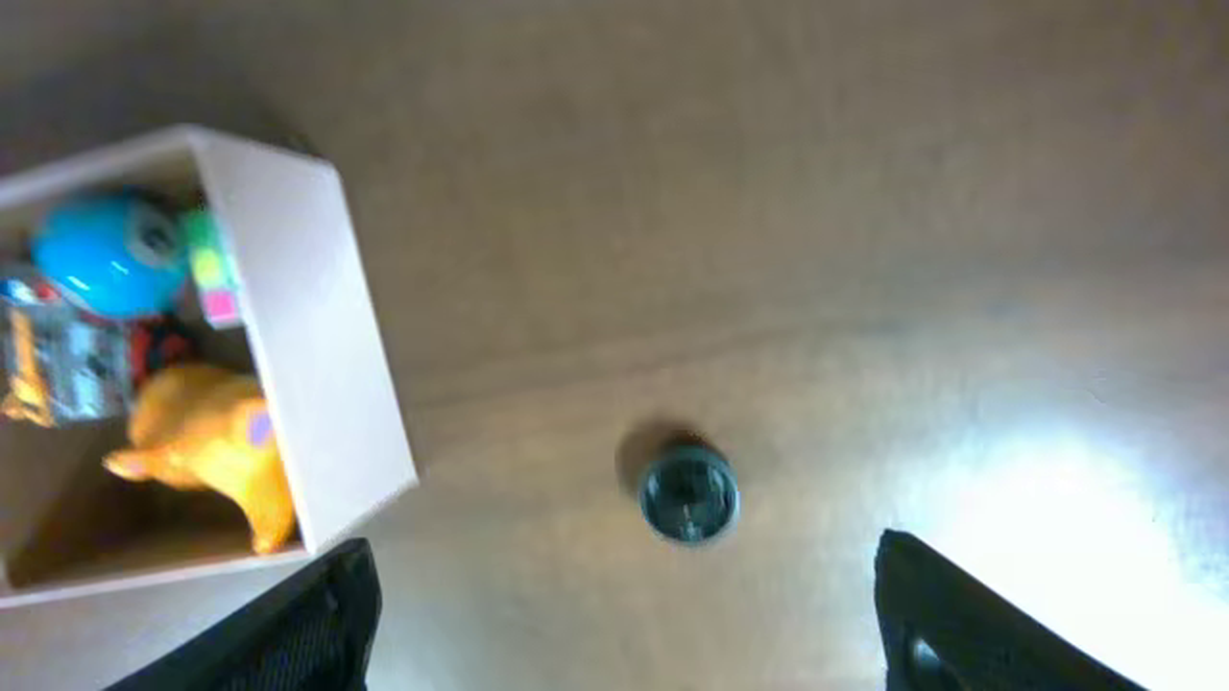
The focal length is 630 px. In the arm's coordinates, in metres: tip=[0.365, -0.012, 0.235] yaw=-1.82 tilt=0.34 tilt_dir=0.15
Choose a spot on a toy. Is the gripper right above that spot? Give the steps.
Toy: at (108, 248)
Where the gripper would land: (674, 356)
Offset right in the picture ≈ -0.252 m
Offset up in the picture ≈ 0.055 m
Picture right, in the arm's axes = (cos(yaw), sin(yaw)) = (cos(-1.82), sin(-1.82)) = (-0.247, -0.969)
Picture up, in the arm's axes = (-sin(yaw), cos(yaw)) = (0.969, -0.247)
Move = offset right * picture right + offset up * picture up = -0.252 * (-0.247, -0.969) + 0.055 * (0.969, -0.247) = (0.116, 0.231) m
Target = tip + move = (0.365, -0.012) + (0.116, 0.231) = (0.481, 0.219) m
Length of the move = sqrt(0.116^2 + 0.231^2) = 0.258 m
Lined up (within 0.02 m)? 0.258 >= 0.02, so no
